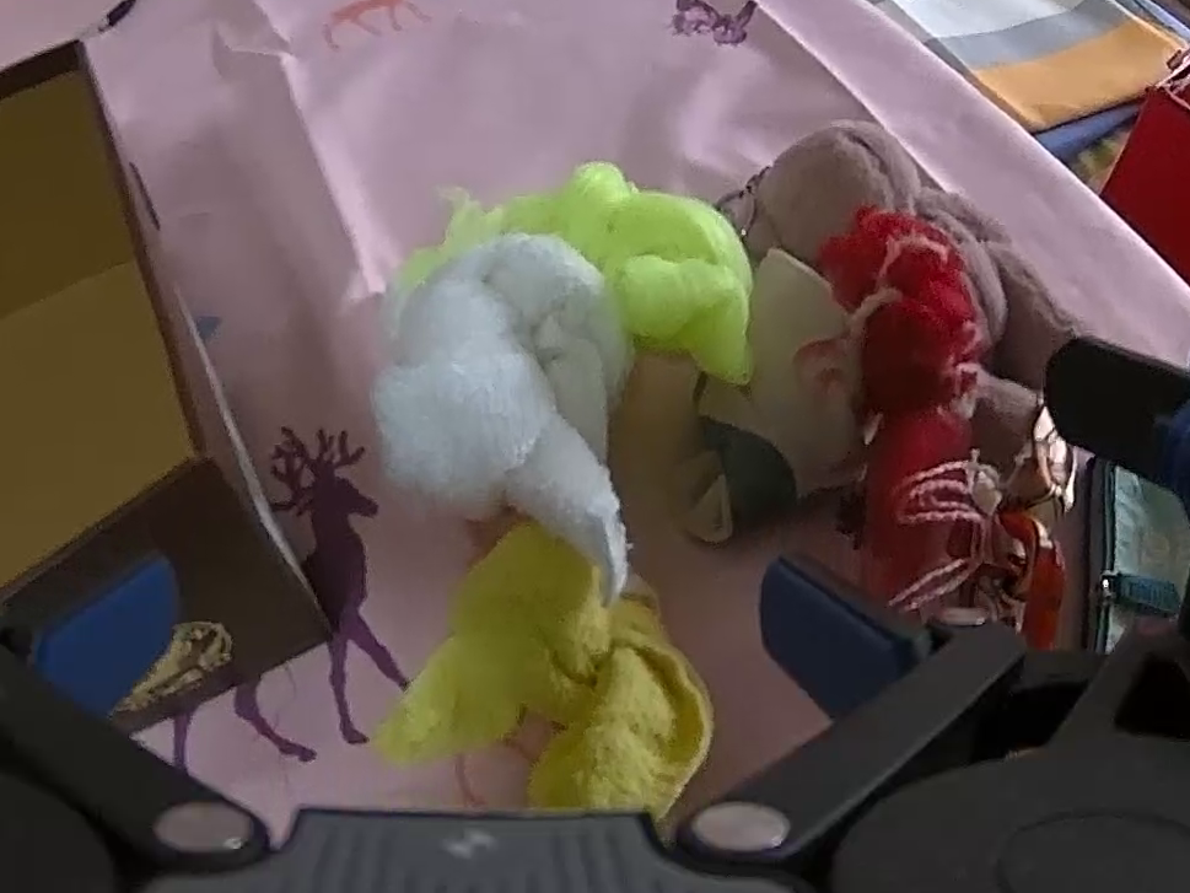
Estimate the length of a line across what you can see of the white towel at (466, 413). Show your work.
Real size ~ 6.9 cm
Endpoints: (372, 412), (610, 415)
Size in the image = sqrt((610 - 372)**2 + (415 - 412)**2) = 238 px
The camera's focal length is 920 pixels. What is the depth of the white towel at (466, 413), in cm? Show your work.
Distance from the camera = focal length * real size / size in the image = 920 * 6.9 / 238 = 26.7 cm
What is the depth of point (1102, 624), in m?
0.226
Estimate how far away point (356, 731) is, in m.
0.248
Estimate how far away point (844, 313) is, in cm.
26.8
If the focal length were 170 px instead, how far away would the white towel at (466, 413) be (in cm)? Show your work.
Distance from the camera = focal length * real size / size in the image = 170 * 6.9 / 238 = 4.9 cm
